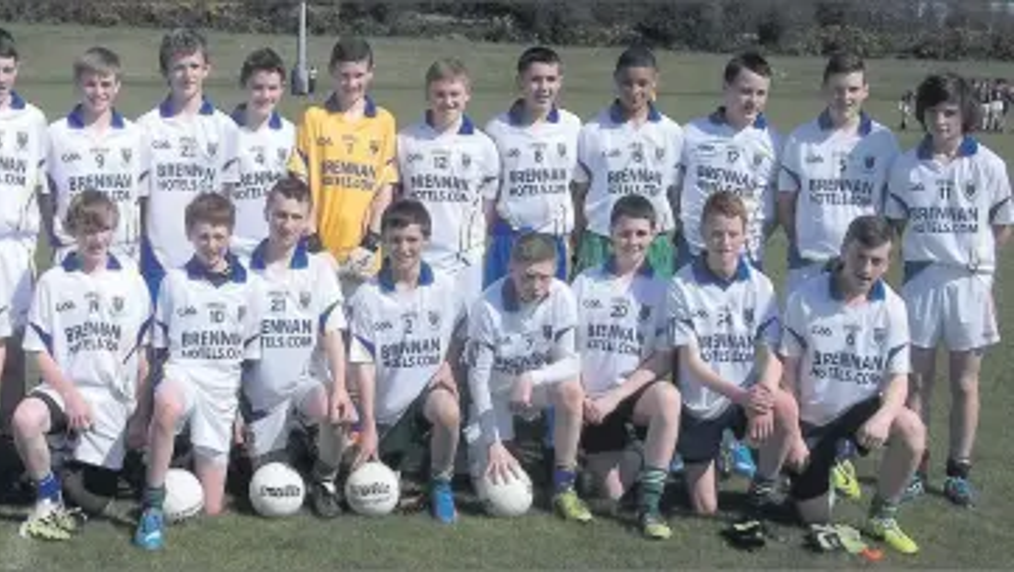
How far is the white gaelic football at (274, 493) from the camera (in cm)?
597.7
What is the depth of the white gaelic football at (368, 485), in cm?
598.0
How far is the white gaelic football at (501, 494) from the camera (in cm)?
600.8
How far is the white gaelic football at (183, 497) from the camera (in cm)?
583.6
